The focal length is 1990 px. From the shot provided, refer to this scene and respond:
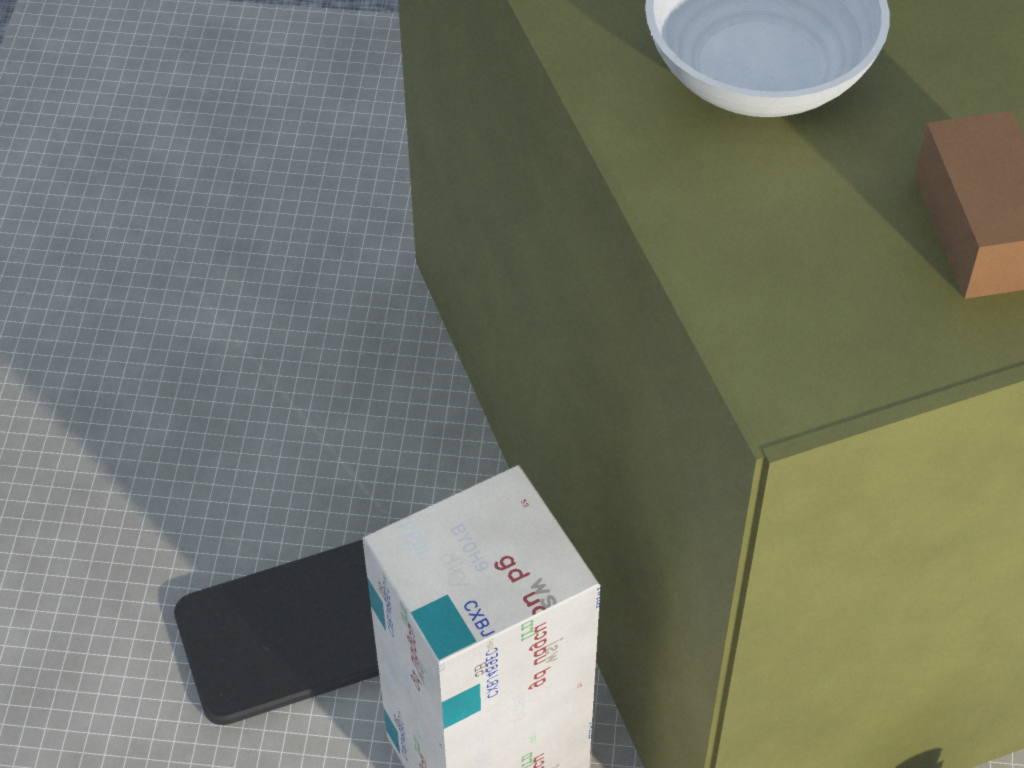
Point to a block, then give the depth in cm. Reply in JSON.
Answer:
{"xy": [977, 198], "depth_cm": 69.8}

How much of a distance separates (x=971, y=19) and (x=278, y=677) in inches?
18.36

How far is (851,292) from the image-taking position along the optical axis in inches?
27.92

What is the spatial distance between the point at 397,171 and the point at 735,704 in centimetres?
50.2

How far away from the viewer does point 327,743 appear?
38.71 inches

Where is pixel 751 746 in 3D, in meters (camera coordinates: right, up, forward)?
(0.103, -0.155, 0.851)

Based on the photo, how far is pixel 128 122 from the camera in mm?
1233

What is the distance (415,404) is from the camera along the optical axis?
3.625ft

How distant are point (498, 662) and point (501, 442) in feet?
0.881

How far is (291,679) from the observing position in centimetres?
99.5

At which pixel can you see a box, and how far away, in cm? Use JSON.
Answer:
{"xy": [484, 632], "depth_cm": 80.5}

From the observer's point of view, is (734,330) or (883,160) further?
(883,160)

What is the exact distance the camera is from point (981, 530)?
767 millimetres

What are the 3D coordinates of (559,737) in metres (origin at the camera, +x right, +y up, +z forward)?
(0.022, -0.163, 0.913)

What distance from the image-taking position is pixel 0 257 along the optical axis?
116.9cm

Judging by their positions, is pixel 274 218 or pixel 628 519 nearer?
pixel 628 519

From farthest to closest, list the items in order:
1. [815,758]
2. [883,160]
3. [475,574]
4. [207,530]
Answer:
1. [207,530]
2. [815,758]
3. [475,574]
4. [883,160]

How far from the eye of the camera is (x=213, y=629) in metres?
1.012

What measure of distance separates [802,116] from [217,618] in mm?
428
